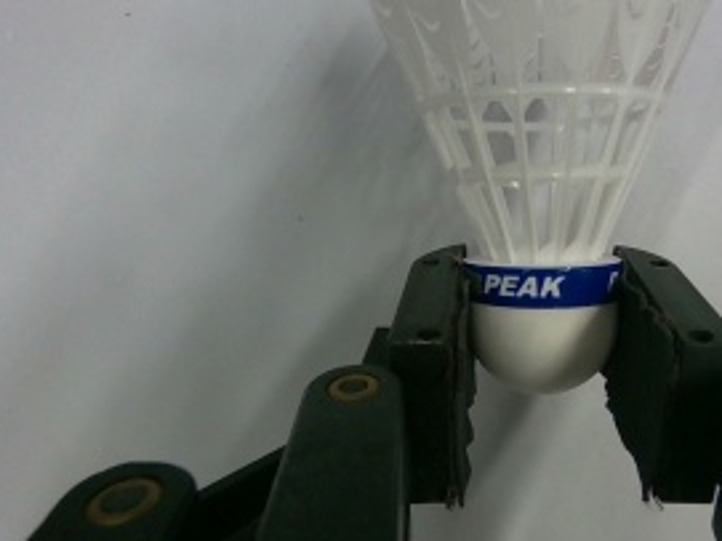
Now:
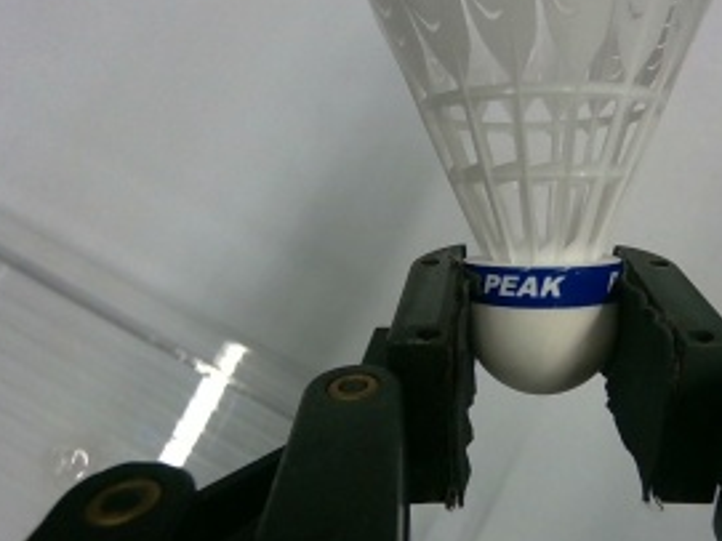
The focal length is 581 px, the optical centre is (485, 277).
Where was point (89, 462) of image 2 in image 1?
out of view
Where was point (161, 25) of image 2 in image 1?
out of view
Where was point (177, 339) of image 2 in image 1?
out of view
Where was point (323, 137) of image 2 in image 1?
[5, 499]
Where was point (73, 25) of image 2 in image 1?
out of view
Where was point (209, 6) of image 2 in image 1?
out of view
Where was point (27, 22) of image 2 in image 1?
out of view
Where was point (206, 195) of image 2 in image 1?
out of view
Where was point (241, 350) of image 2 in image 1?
out of view
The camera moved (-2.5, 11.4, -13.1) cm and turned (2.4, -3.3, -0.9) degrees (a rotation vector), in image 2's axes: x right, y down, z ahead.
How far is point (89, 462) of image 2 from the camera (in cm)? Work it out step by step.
Same point in image 1: out of view, so can't triangulate
Depth by eye ~ 24.1 cm
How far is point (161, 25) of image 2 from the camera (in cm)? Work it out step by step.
Same point in image 1: out of view, so can't triangulate
Depth by eye ~ 26.3 cm
